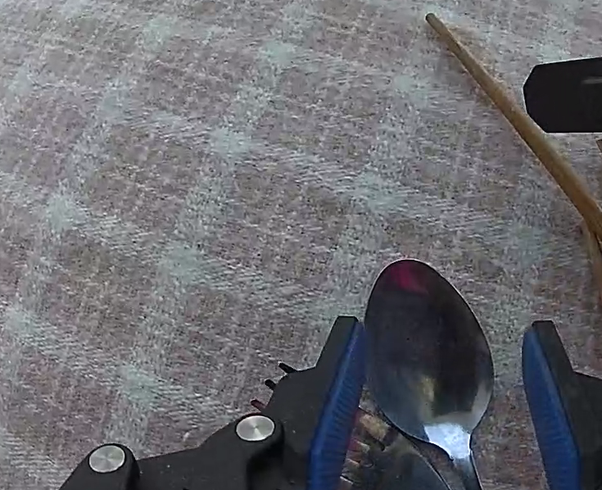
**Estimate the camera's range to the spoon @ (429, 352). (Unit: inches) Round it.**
5 inches

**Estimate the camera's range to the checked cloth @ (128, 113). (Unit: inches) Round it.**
6 inches

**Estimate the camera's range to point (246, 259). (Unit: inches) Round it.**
6 inches

